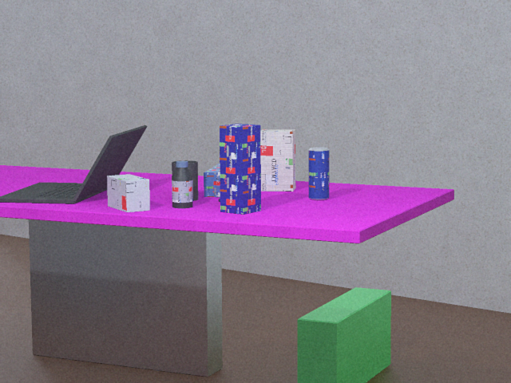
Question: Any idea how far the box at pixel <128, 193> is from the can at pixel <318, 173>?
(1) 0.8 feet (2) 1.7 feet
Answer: (2) 1.7 feet

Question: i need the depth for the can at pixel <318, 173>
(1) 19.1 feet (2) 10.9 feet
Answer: (2) 10.9 feet

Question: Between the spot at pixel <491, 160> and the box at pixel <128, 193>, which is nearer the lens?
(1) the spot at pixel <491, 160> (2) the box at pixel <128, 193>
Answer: (2) the box at pixel <128, 193>

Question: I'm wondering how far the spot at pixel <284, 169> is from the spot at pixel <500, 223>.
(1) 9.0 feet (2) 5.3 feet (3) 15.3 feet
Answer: (1) 9.0 feet

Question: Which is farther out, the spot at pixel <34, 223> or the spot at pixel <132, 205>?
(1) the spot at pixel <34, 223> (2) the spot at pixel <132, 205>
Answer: (1) the spot at pixel <34, 223>

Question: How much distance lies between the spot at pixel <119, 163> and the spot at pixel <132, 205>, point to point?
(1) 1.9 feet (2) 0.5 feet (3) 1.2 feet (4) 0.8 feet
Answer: (3) 1.2 feet

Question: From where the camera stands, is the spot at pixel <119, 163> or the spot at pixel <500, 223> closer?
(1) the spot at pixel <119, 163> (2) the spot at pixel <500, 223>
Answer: (1) the spot at pixel <119, 163>

